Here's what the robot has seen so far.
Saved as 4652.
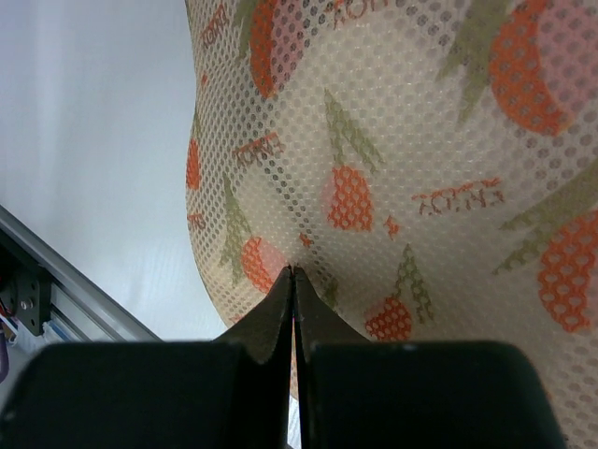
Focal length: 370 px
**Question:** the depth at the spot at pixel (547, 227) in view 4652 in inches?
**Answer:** 3.4 inches.

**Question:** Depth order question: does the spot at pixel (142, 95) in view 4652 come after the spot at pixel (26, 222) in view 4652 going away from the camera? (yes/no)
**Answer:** No.

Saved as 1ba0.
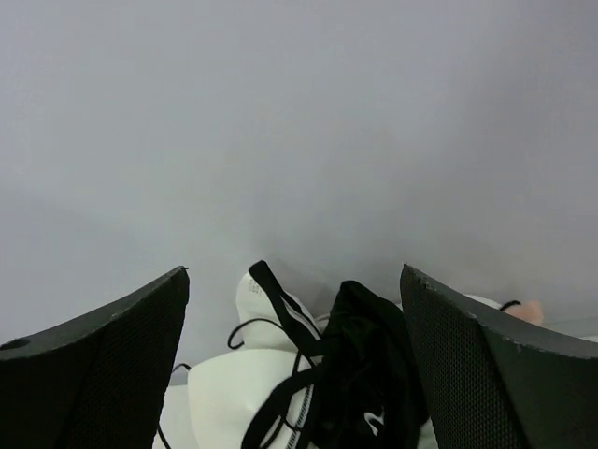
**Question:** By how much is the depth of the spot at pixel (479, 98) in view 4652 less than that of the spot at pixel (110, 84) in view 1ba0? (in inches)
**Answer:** 7.4 inches.

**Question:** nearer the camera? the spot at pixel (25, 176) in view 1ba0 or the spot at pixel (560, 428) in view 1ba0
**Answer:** The spot at pixel (560, 428) in view 1ba0.

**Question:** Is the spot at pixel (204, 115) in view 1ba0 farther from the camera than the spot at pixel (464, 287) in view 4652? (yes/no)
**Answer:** Yes.

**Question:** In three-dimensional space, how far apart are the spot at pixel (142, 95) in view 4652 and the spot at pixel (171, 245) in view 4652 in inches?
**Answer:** 3.6 inches.

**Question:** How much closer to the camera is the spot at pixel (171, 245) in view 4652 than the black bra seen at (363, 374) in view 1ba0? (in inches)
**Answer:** 3.4 inches.

